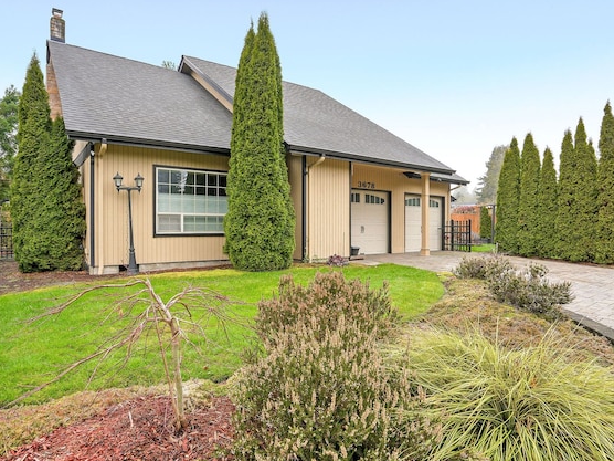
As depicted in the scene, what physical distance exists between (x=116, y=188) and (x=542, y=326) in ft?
25.9

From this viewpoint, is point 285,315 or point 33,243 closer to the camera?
point 285,315

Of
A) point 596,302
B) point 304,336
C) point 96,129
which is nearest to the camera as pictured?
point 304,336

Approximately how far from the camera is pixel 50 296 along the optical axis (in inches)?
208

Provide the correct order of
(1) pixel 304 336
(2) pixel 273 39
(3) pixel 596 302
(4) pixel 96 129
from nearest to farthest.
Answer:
(1) pixel 304 336 < (3) pixel 596 302 < (4) pixel 96 129 < (2) pixel 273 39

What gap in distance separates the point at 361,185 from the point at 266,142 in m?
4.67

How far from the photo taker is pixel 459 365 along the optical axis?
220cm

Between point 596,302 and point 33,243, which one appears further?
point 33,243

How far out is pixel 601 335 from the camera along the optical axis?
3.87 metres

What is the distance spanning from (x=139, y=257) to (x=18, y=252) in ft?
8.73

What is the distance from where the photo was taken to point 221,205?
9.12 metres

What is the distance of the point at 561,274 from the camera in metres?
8.30

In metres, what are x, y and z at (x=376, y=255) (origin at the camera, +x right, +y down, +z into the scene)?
(2.22, 0.82, 11.73)

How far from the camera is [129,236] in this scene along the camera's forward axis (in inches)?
309

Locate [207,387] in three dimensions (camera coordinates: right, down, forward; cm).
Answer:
(-71, 111, 255)

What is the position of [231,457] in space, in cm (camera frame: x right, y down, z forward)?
(-35, 103, 165)

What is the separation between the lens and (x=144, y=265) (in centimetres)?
803

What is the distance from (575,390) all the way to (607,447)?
0.36 metres

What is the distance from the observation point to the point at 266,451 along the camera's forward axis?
1.47 m

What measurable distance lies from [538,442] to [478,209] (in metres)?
26.8

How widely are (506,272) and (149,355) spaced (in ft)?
15.7

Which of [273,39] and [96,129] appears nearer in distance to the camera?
[96,129]

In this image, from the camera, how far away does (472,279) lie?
6.56 meters
